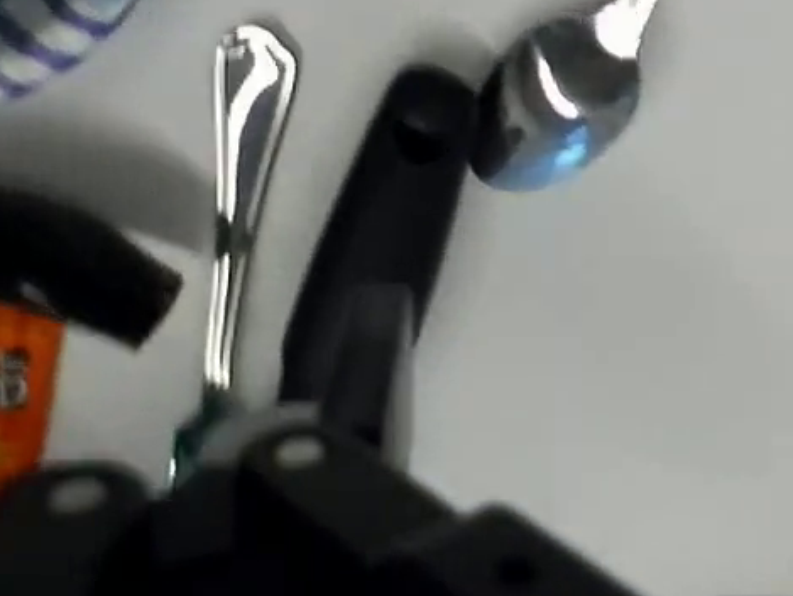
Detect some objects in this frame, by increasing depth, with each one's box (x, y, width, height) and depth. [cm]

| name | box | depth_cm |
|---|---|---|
| black handle | [281, 66, 196, 374] | 31.7 |
| silver utensil handle | [203, 24, 95, 372] | 32.3 |

